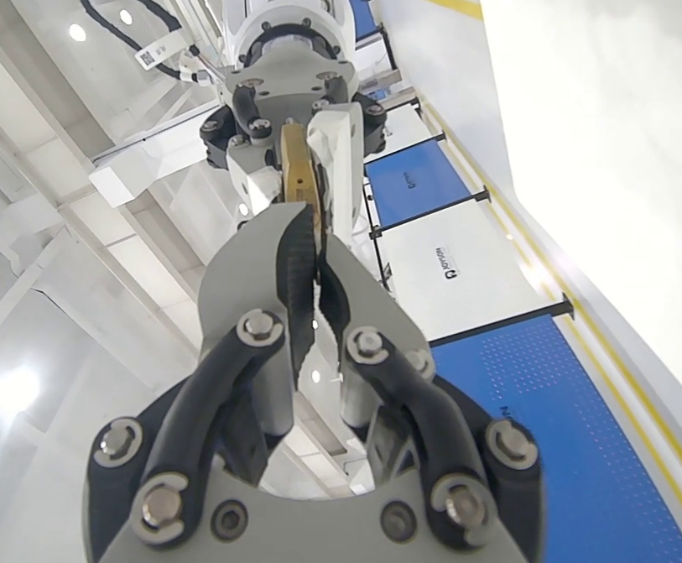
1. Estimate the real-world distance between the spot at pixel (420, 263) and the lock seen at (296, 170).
About 323.4 centimeters apart.
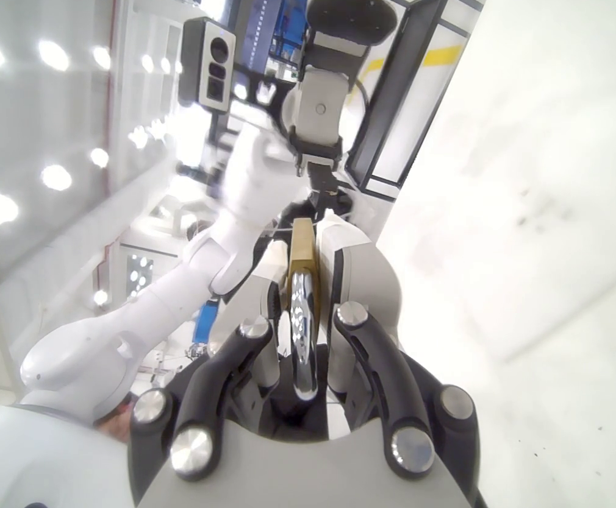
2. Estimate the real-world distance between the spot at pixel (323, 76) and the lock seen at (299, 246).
About 18.9 centimeters apart.
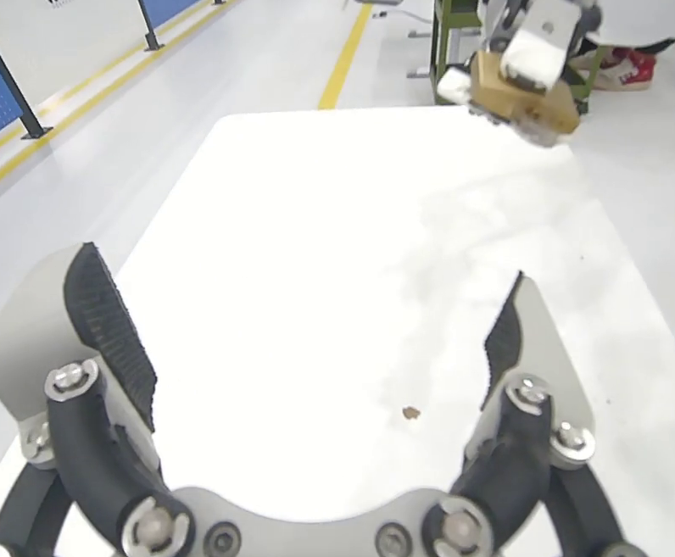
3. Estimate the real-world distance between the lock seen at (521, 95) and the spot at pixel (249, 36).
About 358.7 centimeters apart.
